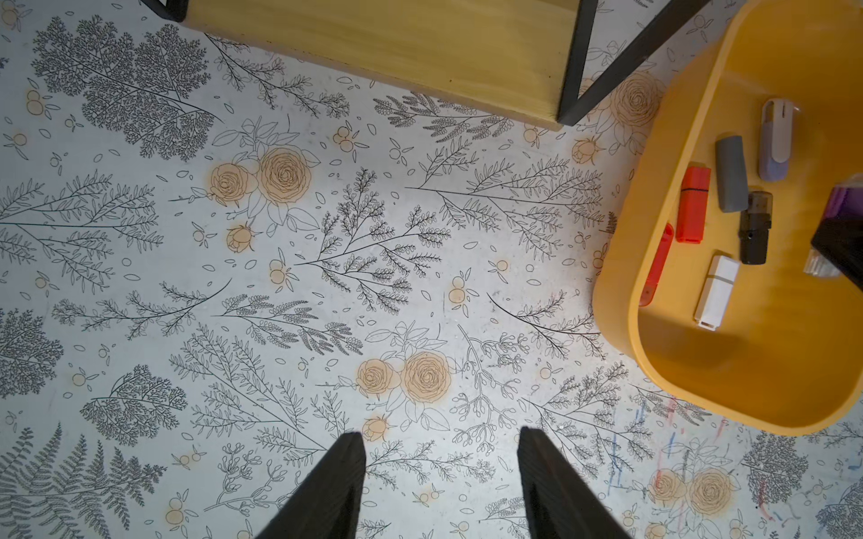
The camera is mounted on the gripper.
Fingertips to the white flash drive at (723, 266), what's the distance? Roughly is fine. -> 11in.
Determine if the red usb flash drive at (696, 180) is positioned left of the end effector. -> No.
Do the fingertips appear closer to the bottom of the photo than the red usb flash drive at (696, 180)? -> Yes.
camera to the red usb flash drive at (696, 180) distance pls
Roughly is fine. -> 9in.
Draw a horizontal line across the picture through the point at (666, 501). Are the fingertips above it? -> Yes.
